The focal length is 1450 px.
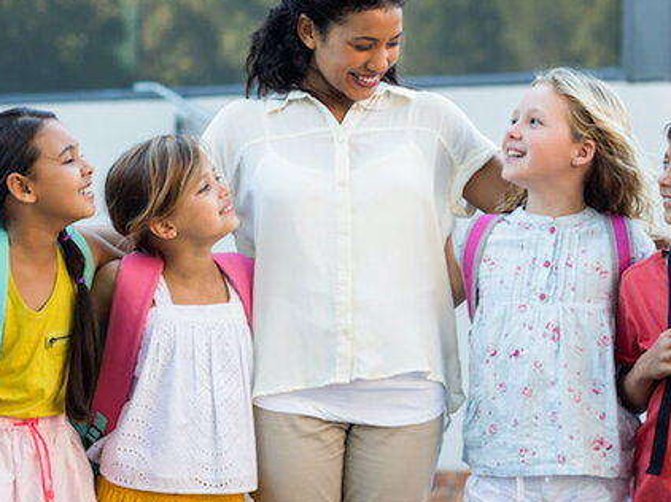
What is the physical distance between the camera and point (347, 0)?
322 centimetres

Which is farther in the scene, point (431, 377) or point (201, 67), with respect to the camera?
point (201, 67)

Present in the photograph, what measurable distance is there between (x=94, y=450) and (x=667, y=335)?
50.0 inches

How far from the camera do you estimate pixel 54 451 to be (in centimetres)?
310

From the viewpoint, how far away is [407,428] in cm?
323

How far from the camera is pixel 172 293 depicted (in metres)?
3.24

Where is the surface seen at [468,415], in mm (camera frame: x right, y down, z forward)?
(302, 374, 3322)

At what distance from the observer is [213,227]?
321 centimetres

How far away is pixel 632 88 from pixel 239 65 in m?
1.84

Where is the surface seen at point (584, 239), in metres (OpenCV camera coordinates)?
(0.57, -0.03, 3.31)

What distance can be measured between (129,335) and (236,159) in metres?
0.49

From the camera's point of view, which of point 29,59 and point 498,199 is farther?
point 29,59

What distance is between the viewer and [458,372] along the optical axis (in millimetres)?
3371

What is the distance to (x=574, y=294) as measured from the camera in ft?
10.6

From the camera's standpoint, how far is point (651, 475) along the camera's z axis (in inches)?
122

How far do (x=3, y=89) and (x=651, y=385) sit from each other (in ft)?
15.1

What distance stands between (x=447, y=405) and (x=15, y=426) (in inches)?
38.3

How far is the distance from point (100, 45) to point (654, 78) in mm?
2642

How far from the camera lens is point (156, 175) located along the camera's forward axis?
320cm

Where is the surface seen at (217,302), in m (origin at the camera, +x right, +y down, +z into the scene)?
(-0.27, 0.12, 3.27)

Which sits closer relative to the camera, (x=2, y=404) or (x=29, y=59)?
(x=2, y=404)
